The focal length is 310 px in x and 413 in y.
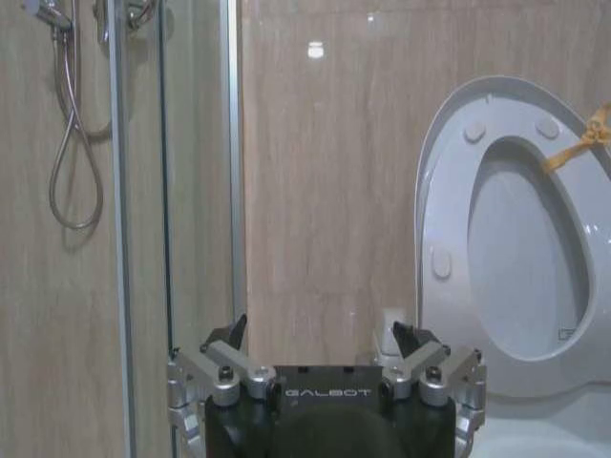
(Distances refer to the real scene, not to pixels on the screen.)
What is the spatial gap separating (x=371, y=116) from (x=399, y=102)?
8.2cm

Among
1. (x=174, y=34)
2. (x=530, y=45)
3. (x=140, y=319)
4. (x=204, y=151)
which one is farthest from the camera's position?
(x=530, y=45)

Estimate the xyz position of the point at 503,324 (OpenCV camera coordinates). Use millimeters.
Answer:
(371, 126, 575)

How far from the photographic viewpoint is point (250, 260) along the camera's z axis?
862mm

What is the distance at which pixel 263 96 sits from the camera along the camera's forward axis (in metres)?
0.87

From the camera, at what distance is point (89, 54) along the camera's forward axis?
2.916 ft

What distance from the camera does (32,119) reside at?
0.92 m

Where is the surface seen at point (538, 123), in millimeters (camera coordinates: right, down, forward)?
(436, -157, 570)

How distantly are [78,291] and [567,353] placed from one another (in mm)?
1181

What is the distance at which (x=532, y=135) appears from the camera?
57.0cm

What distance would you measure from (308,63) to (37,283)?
3.100ft

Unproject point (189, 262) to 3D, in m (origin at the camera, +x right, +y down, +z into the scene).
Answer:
(-0.227, 0.040, 0.600)

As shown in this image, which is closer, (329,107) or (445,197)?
(445,197)

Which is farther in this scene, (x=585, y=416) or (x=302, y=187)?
(x=302, y=187)

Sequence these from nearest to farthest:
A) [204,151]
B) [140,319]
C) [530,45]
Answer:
1. [140,319]
2. [204,151]
3. [530,45]

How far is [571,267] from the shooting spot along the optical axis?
559 mm

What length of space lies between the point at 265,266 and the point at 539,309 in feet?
2.04

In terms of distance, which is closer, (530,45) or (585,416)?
(585,416)

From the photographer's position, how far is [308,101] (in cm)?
86.5

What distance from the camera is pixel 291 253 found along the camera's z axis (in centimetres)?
85.9

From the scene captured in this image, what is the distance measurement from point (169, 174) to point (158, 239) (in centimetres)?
8.3

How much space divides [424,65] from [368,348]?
0.61m

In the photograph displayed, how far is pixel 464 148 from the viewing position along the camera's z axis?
0.57 meters
